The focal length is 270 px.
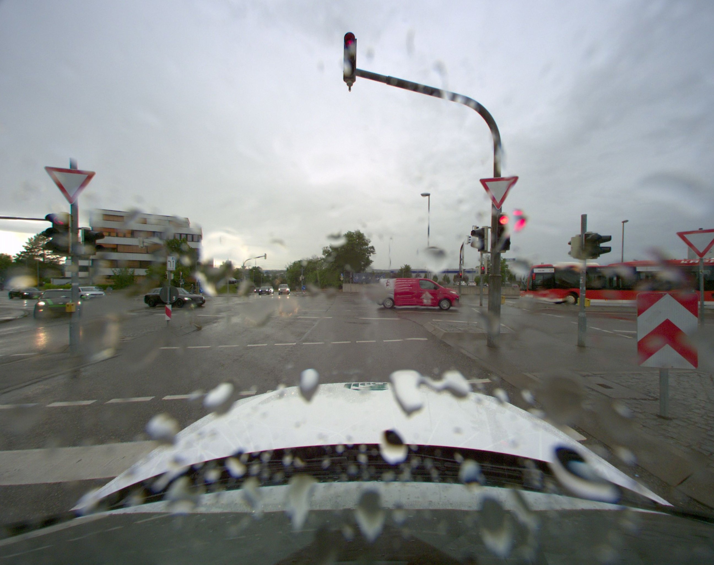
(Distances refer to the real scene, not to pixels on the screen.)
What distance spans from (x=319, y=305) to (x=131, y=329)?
457 inches

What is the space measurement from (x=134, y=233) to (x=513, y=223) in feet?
238

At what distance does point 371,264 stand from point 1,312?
44260 millimetres

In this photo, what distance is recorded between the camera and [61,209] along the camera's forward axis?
18.5 ft

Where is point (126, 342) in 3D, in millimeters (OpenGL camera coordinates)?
(-5877, -1520, -6655)

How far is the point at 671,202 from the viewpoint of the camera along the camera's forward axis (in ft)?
23.8

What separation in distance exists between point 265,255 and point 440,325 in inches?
1517

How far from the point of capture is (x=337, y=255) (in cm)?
5147

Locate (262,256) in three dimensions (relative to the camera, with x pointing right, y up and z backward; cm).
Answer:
(-1573, 379, -4209)

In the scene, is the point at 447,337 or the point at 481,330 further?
the point at 481,330

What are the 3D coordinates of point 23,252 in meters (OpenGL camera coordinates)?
(-94.53, 7.96, -74.55)

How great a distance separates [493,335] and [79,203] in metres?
9.74

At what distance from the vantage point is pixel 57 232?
18.3ft

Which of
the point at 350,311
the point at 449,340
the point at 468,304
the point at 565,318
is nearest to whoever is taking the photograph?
the point at 565,318

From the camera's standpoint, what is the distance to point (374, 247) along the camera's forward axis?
50.9 metres

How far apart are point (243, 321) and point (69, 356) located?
5.83m

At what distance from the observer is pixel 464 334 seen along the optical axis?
292 inches

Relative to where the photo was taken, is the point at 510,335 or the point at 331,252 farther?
the point at 331,252

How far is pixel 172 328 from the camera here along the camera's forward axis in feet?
28.9

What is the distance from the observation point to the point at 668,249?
734cm

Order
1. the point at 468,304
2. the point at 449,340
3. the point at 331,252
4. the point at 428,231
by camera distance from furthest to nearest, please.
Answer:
the point at 331,252 > the point at 428,231 > the point at 468,304 > the point at 449,340

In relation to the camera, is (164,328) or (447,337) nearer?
(447,337)

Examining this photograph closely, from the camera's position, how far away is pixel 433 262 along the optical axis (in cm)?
1976
